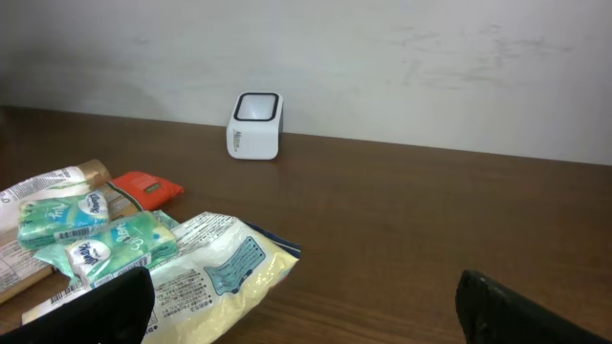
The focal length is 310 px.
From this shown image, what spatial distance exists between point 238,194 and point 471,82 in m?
0.435

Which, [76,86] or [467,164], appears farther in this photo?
[76,86]

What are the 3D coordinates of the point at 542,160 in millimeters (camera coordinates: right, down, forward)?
(430, -20, 552)

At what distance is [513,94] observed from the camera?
52.4 centimetres

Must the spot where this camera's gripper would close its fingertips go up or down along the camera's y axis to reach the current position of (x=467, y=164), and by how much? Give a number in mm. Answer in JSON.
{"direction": "up", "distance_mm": 45}

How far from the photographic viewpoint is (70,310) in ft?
0.216

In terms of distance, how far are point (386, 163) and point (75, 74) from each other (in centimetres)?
75.5

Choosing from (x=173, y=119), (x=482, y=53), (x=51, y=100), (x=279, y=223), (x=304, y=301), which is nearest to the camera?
(x=304, y=301)

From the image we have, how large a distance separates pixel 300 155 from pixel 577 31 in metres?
0.468

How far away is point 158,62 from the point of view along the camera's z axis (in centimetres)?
66.8

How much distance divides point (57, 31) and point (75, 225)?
2.060 feet

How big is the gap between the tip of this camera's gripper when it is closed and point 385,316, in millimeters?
221

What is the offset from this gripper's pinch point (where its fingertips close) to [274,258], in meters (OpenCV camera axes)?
(-0.025, 0.043, 0.179)

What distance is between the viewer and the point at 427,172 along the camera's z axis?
513 mm

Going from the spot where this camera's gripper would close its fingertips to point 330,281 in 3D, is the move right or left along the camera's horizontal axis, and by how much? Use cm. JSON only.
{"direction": "right", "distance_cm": 2.8}

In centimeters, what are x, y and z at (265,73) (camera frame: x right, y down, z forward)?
(-7.6, -19.5, 61.8)

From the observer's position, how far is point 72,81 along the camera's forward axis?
2.466 feet

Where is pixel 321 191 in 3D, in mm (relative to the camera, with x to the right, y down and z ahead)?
(28, 31, 463)

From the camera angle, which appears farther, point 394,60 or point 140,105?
point 140,105

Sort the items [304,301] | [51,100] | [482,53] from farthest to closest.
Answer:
[51,100] > [482,53] > [304,301]

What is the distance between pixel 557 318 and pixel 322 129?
59.0cm

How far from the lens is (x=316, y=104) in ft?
2.038

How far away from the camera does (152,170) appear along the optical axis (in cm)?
52.1

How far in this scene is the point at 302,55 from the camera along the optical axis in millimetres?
584

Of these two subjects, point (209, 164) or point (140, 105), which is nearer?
point (209, 164)

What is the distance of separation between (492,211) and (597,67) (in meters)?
0.298

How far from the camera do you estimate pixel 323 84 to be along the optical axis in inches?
23.60
